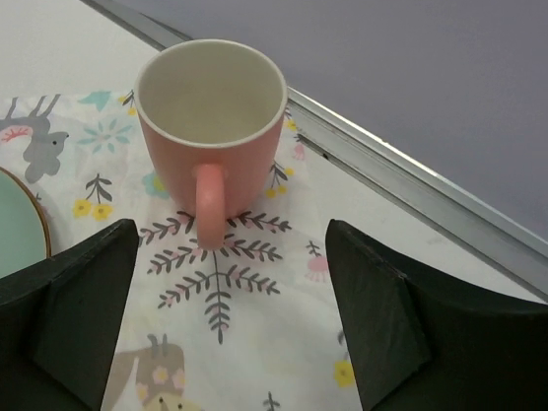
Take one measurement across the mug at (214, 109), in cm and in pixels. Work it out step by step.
Real size ≈ 10.6 cm
Opposite edges: (192, 41), (247, 207)
Size in pixels = √((247 − 192)² + (207 − 41)²) = 175 px
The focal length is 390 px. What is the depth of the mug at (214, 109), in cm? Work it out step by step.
Distance from the camera = focal length × real size ÷ size in pixels = 390 × 10.6 ÷ 175 = 23.6 cm
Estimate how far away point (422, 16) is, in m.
0.234
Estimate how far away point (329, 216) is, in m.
0.281
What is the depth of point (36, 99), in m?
0.339
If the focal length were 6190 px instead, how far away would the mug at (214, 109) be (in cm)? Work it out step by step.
Distance from the camera = focal length × real size ÷ size in pixels = 6190 × 10.6 ÷ 175 = 374.9 cm
